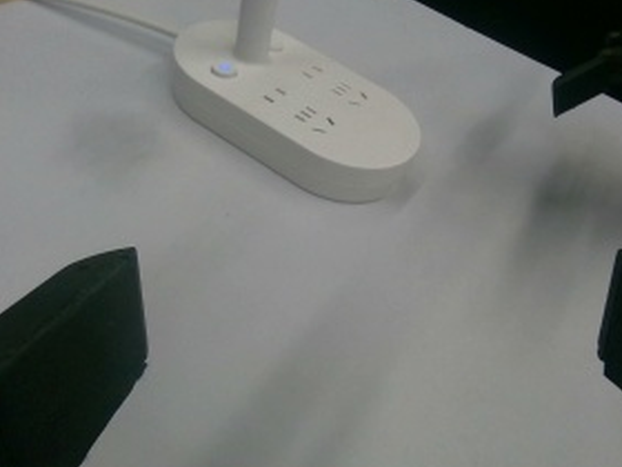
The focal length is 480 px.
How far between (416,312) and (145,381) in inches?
5.46

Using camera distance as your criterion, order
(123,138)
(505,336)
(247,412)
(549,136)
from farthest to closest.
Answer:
(549,136)
(123,138)
(505,336)
(247,412)

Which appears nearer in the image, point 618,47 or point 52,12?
point 618,47

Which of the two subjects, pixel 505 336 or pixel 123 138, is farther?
pixel 123 138

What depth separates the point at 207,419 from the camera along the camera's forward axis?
0.202 meters

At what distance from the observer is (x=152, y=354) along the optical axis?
214 mm

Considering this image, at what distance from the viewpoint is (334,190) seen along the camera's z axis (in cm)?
28.9

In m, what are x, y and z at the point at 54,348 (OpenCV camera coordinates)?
(-0.034, 0.015, 0.065)

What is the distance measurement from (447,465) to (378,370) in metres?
0.051

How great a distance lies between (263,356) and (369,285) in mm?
73

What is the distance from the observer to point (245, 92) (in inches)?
11.74

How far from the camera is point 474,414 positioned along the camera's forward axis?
0.227m

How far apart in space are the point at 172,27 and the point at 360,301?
0.271 metres

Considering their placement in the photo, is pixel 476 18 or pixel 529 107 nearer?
pixel 529 107

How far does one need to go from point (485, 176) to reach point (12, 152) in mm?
301

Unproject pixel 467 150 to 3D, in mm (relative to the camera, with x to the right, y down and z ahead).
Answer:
(120, -64, 364)

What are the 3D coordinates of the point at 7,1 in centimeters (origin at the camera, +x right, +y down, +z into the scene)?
(-23.9, -18.3, 38.6)

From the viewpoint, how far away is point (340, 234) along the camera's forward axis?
282 mm

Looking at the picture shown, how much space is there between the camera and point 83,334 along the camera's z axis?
0.071 metres

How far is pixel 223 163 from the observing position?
29.7 cm

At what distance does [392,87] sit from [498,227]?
0.154 metres

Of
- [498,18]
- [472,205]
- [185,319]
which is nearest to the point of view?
[185,319]

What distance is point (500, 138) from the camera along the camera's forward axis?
0.385 m
